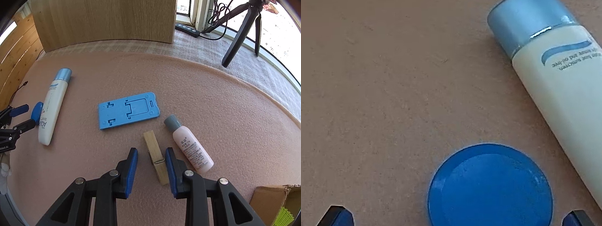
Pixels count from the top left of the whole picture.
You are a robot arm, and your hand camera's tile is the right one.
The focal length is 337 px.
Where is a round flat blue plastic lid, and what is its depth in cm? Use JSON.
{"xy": [490, 203], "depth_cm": 12.7}
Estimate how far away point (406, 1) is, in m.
0.20
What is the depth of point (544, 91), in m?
0.14
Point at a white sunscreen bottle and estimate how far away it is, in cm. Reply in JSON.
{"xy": [593, 125], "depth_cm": 13.2}
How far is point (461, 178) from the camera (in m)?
0.13
